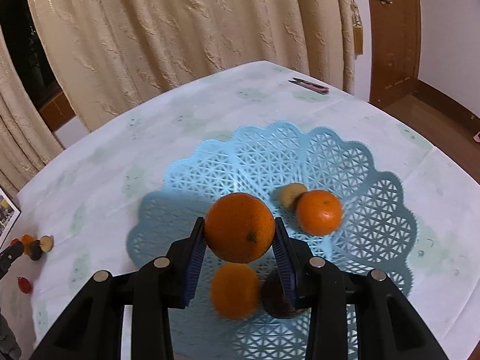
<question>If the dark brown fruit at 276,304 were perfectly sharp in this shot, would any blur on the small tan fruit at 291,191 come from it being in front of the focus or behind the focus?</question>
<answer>Behind the focus</answer>
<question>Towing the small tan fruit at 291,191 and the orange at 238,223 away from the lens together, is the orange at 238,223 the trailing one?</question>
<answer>Yes</answer>
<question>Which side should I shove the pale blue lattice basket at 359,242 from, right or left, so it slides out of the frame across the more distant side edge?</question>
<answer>Right</answer>
